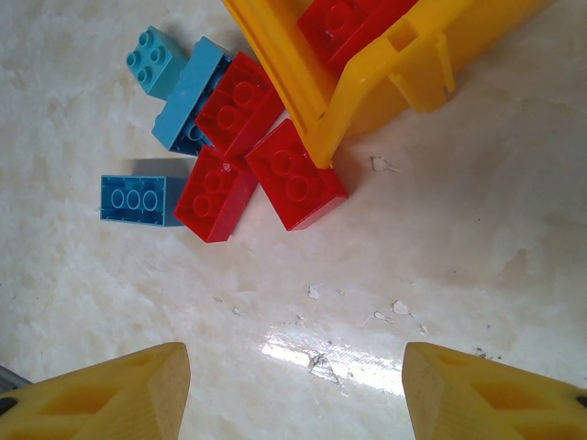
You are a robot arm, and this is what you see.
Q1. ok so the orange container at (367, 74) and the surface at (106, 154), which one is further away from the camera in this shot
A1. the surface at (106, 154)

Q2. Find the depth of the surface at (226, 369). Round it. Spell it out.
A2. nine inches

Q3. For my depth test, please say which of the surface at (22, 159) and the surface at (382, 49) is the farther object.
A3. the surface at (22, 159)

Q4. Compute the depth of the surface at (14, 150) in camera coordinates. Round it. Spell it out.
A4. fourteen inches

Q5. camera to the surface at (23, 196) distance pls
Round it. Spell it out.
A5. fourteen inches

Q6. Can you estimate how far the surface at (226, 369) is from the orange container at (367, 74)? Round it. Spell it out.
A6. eight inches

